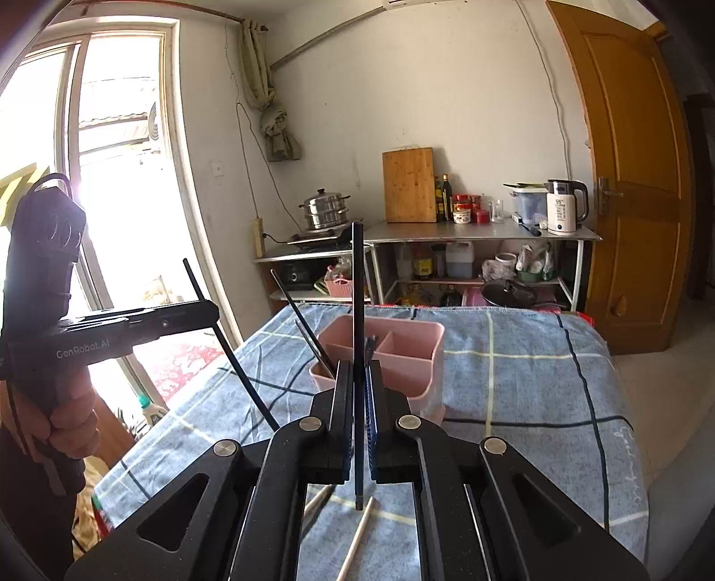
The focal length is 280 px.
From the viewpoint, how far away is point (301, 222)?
6.132ft

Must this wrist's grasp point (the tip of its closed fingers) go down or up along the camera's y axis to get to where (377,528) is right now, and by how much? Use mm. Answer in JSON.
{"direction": "down", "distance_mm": 204}

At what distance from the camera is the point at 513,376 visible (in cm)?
37.3

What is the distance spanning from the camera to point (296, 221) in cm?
185.8

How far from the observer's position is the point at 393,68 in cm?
120.0

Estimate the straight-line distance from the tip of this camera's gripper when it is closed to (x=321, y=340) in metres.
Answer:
0.220

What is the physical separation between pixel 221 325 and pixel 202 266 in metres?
0.365

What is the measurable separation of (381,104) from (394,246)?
2.939 ft

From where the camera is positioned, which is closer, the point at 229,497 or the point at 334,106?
the point at 229,497

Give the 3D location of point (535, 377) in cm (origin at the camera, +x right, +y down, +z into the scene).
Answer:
(28.2, 12.2, 35.4)

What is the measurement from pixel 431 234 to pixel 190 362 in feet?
6.385

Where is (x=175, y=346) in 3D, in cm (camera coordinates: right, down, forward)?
(-169.1, 43.6, 215.6)

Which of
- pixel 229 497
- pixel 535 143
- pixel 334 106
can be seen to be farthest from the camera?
pixel 334 106

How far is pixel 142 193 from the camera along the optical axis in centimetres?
251.4

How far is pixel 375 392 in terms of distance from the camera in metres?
0.094

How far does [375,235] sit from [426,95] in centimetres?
91.4

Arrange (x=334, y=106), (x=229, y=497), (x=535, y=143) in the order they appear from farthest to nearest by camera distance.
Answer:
(x=334, y=106), (x=535, y=143), (x=229, y=497)

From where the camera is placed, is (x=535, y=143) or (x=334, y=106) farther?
(x=334, y=106)

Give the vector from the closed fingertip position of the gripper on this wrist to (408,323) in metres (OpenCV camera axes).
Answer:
(0.063, -0.008, 0.203)

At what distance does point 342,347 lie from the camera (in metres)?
0.340

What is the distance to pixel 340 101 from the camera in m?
1.413

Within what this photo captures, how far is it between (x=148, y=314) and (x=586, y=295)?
159.0cm

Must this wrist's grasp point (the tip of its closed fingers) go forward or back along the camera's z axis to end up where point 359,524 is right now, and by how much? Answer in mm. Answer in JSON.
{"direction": "forward", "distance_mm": 93}

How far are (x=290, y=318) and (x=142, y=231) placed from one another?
349.0 cm

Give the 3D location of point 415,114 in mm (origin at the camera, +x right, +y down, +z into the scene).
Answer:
(349, -1076, 1307)

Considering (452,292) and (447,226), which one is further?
(452,292)

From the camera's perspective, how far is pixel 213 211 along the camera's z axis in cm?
128.7
